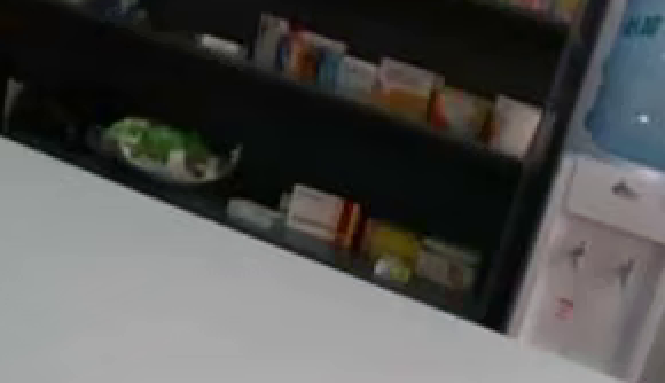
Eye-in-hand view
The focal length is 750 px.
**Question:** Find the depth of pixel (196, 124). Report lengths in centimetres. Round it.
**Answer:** 228 centimetres

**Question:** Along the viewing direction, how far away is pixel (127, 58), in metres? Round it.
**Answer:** 2.34 metres

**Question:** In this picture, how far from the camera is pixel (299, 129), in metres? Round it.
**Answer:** 2.14 metres

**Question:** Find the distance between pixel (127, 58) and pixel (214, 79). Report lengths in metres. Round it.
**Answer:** 0.29 metres

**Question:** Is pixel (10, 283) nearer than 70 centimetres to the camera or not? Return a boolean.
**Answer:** true

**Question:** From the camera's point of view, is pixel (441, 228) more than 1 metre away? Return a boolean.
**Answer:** true

